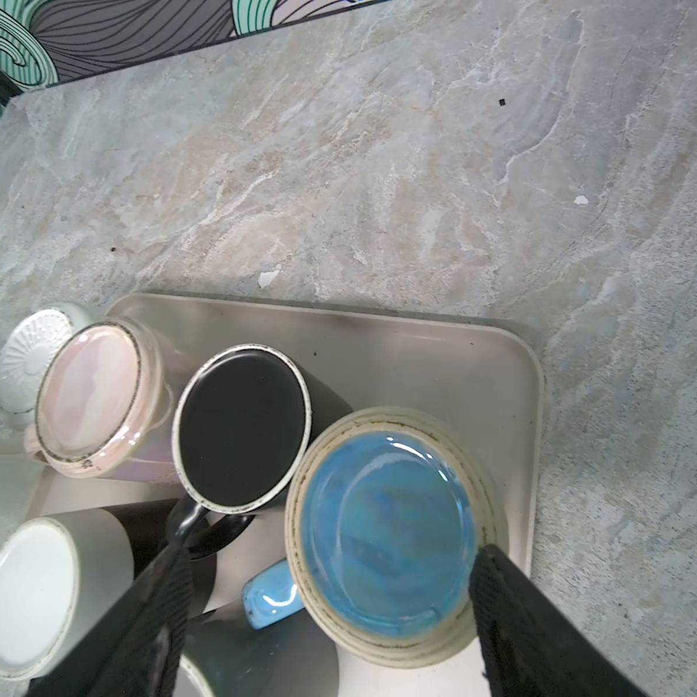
the beige tray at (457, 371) left/right from fingers - Right by 9 centimeters
forward reach from fingertips to the blue mug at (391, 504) - 4 centimeters
remaining stroke from the jaw tips to the beige tray - 17 centimeters
the blue mug horizontal side vs hand - Right
